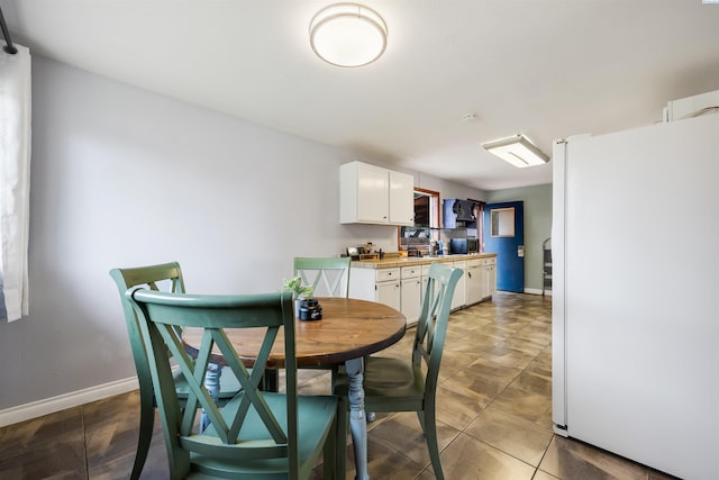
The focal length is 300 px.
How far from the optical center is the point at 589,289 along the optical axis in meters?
1.67

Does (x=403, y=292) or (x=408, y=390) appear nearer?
(x=408, y=390)

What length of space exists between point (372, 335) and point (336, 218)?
2.67 meters

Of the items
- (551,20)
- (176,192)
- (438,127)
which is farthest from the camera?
(438,127)

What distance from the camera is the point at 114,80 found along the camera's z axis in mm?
2248

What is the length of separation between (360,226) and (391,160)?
3.64 feet

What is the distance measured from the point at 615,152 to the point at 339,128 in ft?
7.68

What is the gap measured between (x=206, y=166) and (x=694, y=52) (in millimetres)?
3610

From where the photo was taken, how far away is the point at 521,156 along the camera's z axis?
383cm

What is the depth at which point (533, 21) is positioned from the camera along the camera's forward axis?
5.34 ft

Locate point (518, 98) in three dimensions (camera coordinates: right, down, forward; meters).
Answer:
(1.32, -1.17, 2.49)

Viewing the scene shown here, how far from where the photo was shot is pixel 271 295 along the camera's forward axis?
69 centimetres

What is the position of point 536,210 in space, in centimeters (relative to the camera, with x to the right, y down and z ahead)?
(380, -63, 645)

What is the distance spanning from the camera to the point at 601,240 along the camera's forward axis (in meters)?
1.63

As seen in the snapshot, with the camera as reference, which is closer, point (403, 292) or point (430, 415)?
point (430, 415)

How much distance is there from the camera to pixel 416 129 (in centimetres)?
321

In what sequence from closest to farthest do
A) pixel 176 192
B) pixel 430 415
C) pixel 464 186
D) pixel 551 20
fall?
pixel 430 415 → pixel 551 20 → pixel 176 192 → pixel 464 186

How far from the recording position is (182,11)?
158 cm

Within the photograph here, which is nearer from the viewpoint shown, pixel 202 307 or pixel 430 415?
pixel 202 307

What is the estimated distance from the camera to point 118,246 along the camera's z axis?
7.38 feet

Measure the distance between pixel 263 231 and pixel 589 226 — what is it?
268 centimetres

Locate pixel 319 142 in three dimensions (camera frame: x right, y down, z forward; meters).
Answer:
(-0.48, -1.17, 3.61)

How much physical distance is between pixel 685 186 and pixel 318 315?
1871mm
